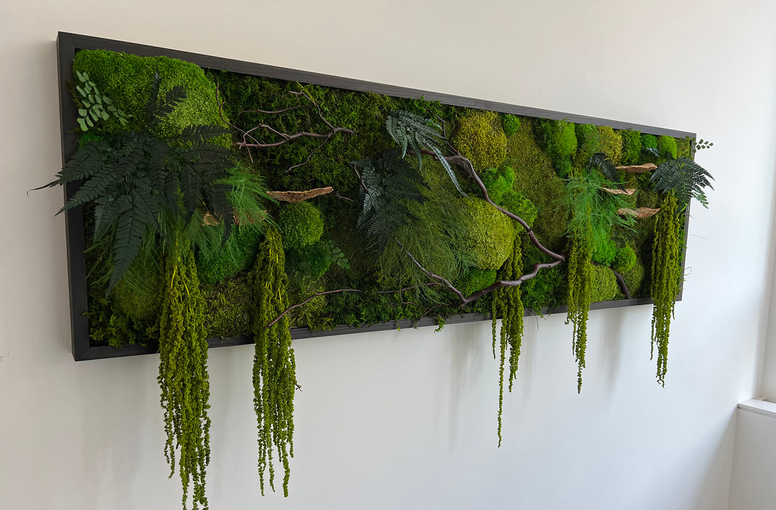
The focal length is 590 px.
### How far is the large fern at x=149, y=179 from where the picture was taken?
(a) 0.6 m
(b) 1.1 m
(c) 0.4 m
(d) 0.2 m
b

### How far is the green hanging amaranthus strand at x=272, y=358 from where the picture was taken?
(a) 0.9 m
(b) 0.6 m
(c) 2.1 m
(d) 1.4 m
d

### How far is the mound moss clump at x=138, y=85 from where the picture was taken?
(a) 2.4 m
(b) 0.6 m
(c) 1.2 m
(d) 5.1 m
c

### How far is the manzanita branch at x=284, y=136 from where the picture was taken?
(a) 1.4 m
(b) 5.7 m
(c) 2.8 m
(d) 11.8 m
a

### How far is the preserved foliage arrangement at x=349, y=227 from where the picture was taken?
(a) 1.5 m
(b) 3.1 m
a

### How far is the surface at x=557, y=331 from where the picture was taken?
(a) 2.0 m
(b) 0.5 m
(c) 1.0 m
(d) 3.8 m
a

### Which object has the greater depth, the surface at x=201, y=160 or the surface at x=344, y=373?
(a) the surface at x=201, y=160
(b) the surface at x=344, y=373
b

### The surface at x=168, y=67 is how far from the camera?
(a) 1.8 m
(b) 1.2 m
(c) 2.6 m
b

